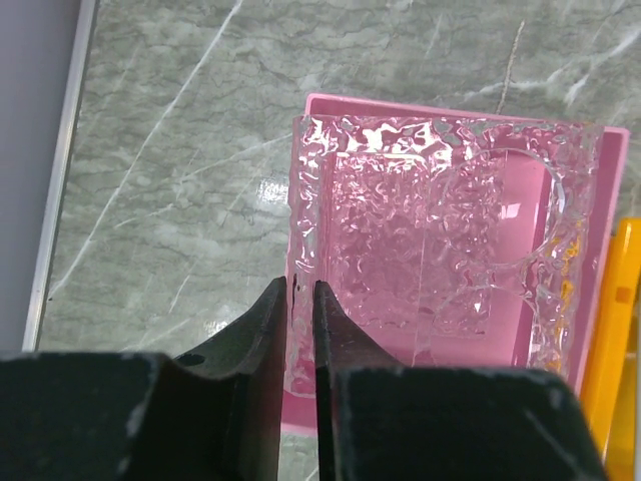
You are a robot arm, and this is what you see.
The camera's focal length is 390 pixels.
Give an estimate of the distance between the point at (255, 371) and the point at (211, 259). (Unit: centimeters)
21.0
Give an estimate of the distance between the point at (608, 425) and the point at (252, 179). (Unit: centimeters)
23.6
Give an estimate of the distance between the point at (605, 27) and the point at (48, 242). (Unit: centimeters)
40.2
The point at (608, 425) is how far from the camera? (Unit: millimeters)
179
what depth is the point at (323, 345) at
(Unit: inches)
3.4
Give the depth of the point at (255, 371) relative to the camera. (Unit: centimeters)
7.2
